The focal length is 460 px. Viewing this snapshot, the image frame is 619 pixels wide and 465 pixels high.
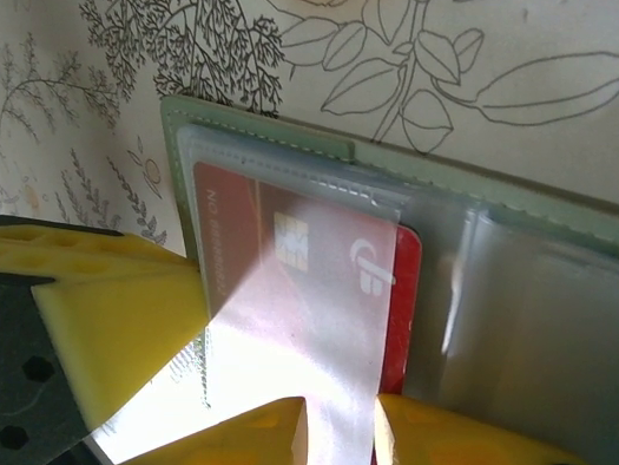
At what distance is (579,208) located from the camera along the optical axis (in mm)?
60

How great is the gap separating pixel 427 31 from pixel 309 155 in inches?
1.20

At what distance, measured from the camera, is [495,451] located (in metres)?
0.066

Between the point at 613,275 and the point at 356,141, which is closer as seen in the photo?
the point at 613,275

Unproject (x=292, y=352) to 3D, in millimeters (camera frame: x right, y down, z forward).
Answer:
(-4, 27, 104)

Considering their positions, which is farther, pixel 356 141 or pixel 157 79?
pixel 157 79

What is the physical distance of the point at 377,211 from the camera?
0.250ft

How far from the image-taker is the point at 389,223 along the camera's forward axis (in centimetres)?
7.5

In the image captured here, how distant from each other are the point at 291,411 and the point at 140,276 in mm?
52

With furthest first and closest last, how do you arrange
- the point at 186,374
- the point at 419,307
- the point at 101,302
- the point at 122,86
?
the point at 186,374 > the point at 122,86 > the point at 101,302 > the point at 419,307

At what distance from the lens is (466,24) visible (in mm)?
63

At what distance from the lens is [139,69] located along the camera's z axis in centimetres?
12.4

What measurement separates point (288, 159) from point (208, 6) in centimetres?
3.9

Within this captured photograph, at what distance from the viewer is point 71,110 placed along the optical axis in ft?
0.536

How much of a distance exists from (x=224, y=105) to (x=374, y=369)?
0.066 m

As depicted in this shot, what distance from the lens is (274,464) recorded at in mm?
65

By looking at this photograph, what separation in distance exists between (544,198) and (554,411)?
35 millimetres

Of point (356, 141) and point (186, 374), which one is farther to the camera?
point (186, 374)

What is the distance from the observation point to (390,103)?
0.248 feet

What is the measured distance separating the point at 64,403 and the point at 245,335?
4.2 cm

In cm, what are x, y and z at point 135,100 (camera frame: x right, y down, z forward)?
(-4.8, -3.7, 13.1)

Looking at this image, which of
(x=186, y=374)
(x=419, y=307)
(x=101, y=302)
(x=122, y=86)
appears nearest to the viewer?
(x=419, y=307)

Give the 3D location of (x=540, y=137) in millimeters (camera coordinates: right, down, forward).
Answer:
(32, -13, 61)
